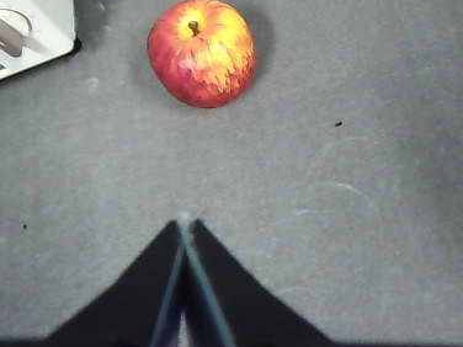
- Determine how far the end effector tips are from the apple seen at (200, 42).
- 24.8 cm away.
